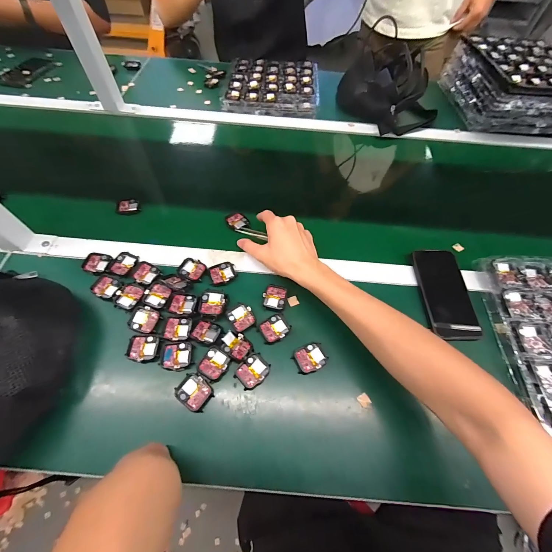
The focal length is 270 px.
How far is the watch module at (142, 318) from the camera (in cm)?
41.1
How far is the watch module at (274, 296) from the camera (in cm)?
44.1
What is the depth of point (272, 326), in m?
0.411
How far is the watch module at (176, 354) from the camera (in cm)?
38.5
